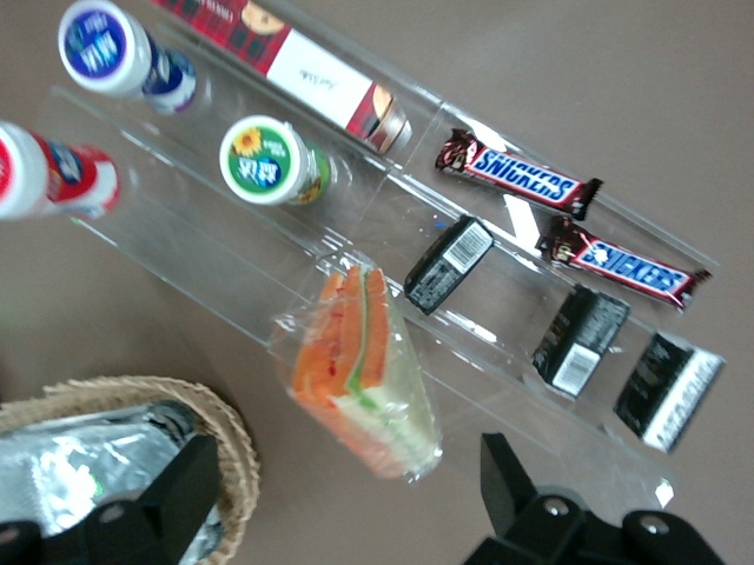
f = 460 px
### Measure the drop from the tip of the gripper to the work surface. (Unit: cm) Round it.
31

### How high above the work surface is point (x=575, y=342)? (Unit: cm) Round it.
14

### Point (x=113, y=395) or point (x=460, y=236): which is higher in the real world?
point (x=460, y=236)

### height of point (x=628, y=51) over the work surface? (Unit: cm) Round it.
0

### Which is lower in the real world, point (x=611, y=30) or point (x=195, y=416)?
point (x=611, y=30)

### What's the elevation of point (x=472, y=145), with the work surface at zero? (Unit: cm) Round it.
5

